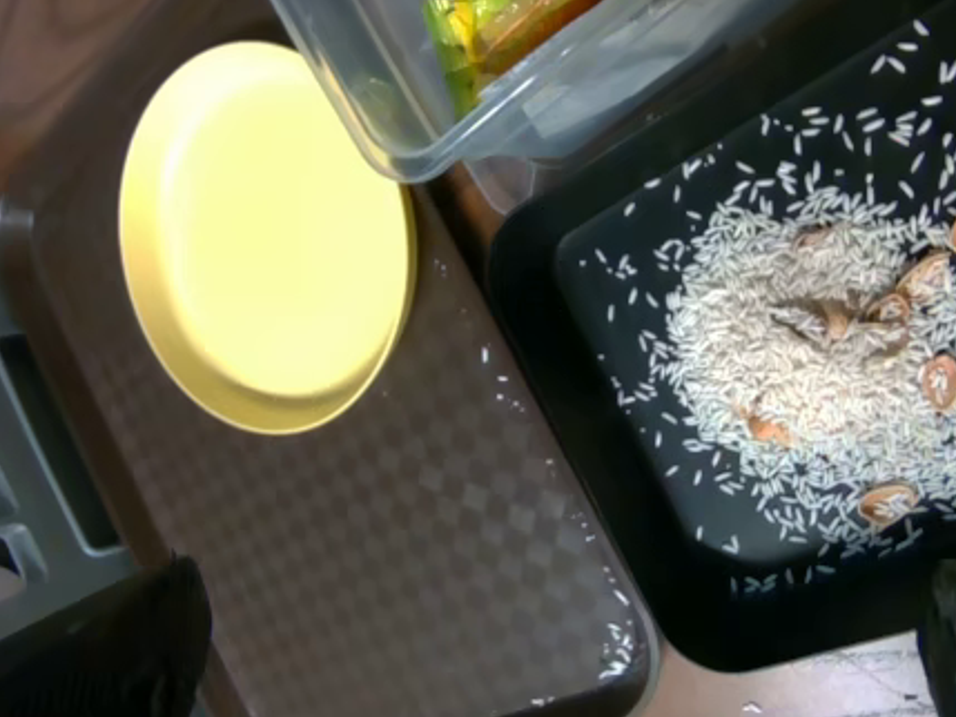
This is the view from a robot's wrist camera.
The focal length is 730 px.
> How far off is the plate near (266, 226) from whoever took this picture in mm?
362 mm.
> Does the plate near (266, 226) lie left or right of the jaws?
Left.
